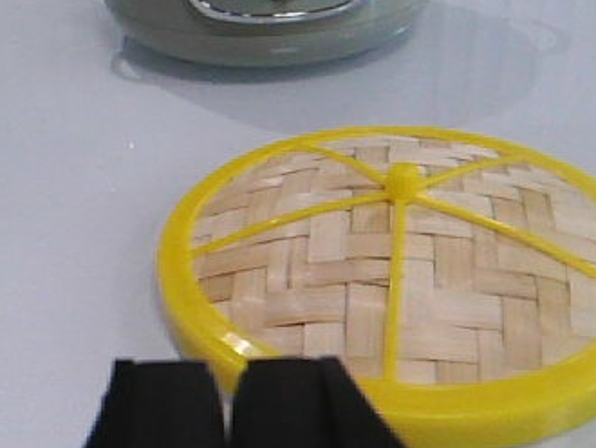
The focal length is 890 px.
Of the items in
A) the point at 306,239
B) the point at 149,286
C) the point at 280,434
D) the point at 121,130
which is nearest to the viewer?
the point at 280,434

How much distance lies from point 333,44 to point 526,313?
0.281m

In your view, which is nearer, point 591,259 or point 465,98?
point 591,259

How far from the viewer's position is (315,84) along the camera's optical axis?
59.6 centimetres

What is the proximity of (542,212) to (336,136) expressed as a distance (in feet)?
0.406

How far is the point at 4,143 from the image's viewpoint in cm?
52.7

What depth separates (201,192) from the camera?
0.437 metres

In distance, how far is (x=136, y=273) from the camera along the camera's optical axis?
1.367 feet

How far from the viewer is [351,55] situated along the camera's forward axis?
60.0 cm

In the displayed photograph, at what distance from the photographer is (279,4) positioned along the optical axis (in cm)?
54.5

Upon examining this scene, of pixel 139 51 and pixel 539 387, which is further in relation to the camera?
pixel 139 51

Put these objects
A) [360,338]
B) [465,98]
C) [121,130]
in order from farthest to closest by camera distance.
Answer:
[465,98] > [121,130] > [360,338]

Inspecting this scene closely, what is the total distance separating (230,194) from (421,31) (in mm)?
303

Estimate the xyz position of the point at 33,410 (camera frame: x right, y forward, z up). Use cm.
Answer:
(-10.3, 34.2, -7.3)

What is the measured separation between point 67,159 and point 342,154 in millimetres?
168

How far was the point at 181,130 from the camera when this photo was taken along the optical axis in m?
0.540

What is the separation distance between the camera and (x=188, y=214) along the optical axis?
0.420 m

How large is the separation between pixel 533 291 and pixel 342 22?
0.884 feet

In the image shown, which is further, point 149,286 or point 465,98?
point 465,98

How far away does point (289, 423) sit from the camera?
100mm

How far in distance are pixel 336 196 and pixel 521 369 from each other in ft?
0.370

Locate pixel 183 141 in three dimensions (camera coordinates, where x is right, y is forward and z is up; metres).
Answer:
(-0.069, 0.528, 0.049)

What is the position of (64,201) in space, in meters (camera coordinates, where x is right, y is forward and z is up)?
(-0.126, 0.471, 0.012)
